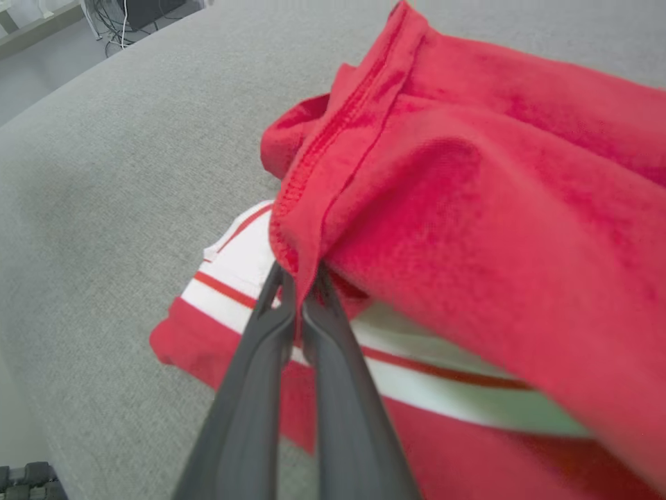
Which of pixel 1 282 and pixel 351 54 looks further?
pixel 351 54

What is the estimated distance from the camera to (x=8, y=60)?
2111 millimetres

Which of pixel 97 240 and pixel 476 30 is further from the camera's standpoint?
pixel 476 30

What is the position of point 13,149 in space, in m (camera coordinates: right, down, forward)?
(-0.280, -0.088, 0.265)

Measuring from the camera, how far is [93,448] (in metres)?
0.113

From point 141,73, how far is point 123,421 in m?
0.299

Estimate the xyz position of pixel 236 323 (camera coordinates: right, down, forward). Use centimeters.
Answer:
(-3.4, 2.6, 11.7)

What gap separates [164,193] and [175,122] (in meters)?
0.069

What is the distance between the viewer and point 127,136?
225mm

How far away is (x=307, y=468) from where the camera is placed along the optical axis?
0.101 meters

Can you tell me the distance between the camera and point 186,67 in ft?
0.917

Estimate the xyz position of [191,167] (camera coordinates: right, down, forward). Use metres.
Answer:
(-0.083, -0.049, 0.192)

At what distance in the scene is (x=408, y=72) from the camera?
0.151 metres

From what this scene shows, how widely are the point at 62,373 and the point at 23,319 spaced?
2.14 inches

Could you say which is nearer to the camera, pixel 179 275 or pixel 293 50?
pixel 179 275

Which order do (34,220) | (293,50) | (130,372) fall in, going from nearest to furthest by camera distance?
1. (130,372)
2. (34,220)
3. (293,50)

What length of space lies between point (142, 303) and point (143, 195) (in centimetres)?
7.3

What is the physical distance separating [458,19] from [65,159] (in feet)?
1.058

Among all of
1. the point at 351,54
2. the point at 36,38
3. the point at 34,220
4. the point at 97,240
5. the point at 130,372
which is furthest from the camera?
the point at 36,38

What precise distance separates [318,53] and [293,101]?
0.230 ft

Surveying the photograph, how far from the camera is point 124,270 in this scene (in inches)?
6.37

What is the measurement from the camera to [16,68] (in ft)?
6.854

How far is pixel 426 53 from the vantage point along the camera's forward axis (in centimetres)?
15.9
